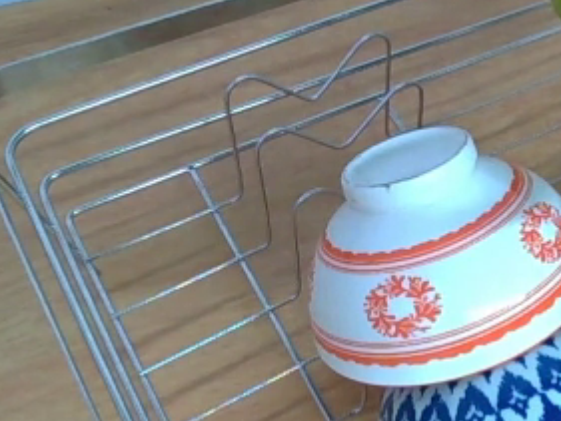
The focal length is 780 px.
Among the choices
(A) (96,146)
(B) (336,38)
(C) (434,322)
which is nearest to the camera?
(C) (434,322)

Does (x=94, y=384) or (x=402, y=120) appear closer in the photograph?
(x=94, y=384)

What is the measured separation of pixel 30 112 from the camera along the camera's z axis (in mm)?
449

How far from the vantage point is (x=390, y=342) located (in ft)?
0.84

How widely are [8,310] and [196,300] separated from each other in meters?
0.09

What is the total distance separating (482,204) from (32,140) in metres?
0.27

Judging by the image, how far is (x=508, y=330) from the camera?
0.806ft

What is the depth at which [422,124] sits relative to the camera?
17.59 inches

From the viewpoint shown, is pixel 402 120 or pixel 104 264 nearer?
pixel 104 264

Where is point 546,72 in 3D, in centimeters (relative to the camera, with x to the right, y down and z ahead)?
(16.3, -8.5, 47.3)

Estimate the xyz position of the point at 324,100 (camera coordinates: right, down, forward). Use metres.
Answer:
(0.026, -0.062, 0.457)

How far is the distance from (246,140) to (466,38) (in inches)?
6.08

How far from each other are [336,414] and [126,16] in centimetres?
26.5

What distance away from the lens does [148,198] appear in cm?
42.4

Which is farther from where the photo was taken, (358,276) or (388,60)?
(388,60)

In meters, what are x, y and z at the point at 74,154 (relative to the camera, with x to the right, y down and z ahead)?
(-0.105, -0.028, 0.436)

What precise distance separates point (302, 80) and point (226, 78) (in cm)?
4.3

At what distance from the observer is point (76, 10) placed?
48.6 cm

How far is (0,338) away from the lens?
38.3 cm

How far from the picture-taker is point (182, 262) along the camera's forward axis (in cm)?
40.4

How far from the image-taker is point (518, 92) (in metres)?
0.46

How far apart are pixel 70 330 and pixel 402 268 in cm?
19.3

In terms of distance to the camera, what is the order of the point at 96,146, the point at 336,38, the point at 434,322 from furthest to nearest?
1. the point at 336,38
2. the point at 96,146
3. the point at 434,322
